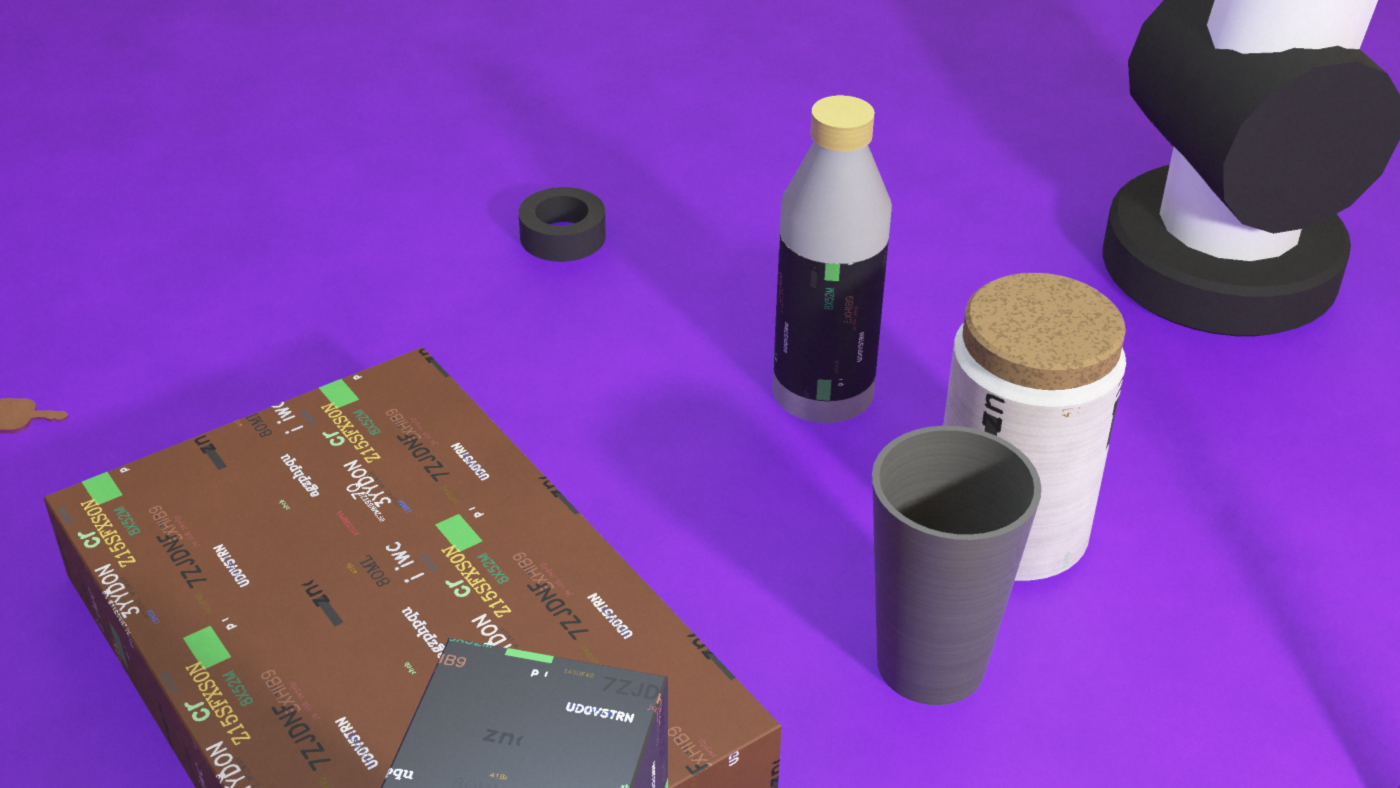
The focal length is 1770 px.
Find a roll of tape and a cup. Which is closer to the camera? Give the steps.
Roll of tape: at (562, 237), depth ≈ 103.7 cm
Cup: at (942, 572), depth ≈ 72.5 cm
Depths: 72.5 < 103.7
Closer to the camera: cup
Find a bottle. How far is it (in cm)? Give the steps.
Position in the image: (831, 269)
Endpoints: (779, 256), (886, 262)
Apparent span = sqrt((886 - 779)^2 + (262 - 256)^2) = 107 px
Physical span ≈ 5.3 cm
Depth = focal length * physical span / apparent span = 1770 * 5.3 / 107 = 87.7 cm
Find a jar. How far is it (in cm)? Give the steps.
Position in the image: (1043, 397)
Endpoints: (946, 408), (1108, 442)
Apparent span = sqrt((1108 - 946)^2 + (442 - 408)^2) = 166 px
Physical span ≈ 7.4 cm
Depth = focal length * physical span / apparent span = 1770 * 7.4 / 166 = 78.9 cm
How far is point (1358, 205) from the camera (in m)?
1.10
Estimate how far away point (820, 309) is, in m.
0.89
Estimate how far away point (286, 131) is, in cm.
115.8
